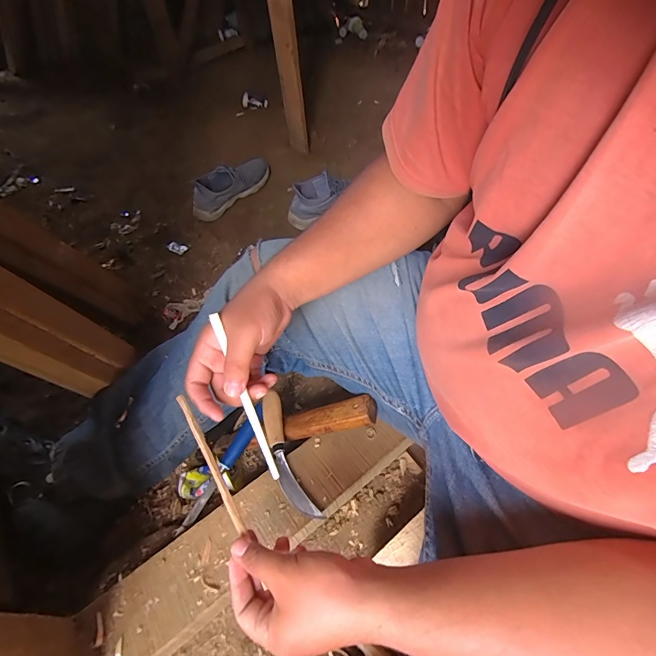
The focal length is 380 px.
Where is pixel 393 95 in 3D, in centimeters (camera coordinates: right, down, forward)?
(25.7, -90.9, 146.4)

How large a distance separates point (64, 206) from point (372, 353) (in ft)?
4.057

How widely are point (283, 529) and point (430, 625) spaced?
0.250 meters

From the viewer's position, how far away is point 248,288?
38.8cm

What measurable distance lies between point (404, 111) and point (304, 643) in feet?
1.525

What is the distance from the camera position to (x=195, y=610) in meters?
0.428

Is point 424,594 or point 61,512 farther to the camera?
point 61,512

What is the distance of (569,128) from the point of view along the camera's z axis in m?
0.213

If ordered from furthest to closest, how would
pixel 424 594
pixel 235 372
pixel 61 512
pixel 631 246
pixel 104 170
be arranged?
pixel 104 170
pixel 61 512
pixel 235 372
pixel 424 594
pixel 631 246

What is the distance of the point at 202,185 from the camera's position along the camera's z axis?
103.7 centimetres

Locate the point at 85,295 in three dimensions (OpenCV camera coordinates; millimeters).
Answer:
(-462, -61, 717)

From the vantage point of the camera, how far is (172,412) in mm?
561

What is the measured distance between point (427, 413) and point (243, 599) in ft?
0.864

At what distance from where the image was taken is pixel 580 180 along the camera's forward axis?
0.667 feet

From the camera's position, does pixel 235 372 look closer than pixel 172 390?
Yes

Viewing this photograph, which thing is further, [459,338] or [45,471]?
[45,471]

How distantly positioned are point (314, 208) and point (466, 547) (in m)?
0.834

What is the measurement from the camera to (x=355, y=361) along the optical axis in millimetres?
512

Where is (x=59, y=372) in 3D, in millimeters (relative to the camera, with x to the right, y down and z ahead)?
(-382, 64, 535)

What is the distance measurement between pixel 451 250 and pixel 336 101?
133.6cm

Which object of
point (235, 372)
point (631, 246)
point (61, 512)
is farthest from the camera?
point (61, 512)

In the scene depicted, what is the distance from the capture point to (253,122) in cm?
147.0

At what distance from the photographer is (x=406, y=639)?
26.7 centimetres
